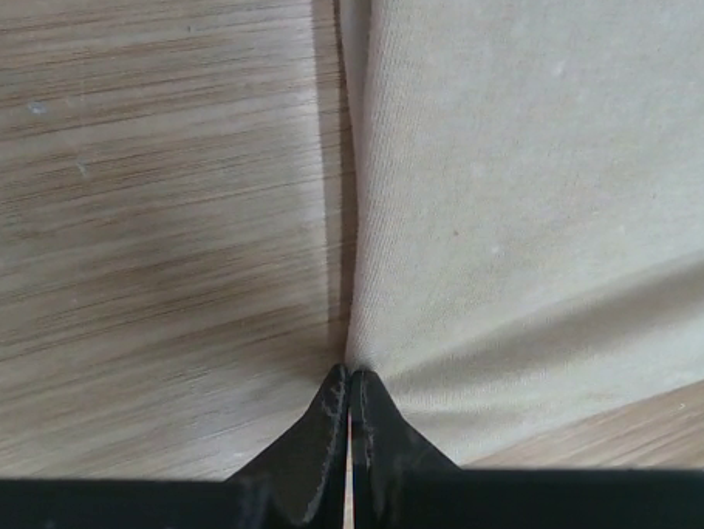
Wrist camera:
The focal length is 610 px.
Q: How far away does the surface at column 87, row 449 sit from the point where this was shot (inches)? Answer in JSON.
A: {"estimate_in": 5.2}
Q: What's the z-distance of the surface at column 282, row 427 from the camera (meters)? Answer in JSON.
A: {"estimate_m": 0.150}
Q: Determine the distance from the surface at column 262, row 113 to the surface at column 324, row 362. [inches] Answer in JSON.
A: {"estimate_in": 2.4}
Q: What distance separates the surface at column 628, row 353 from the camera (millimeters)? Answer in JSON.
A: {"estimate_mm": 183}
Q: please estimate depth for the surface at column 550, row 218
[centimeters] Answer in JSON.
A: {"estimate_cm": 15.0}
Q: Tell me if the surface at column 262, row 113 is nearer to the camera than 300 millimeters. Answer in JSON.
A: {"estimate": true}
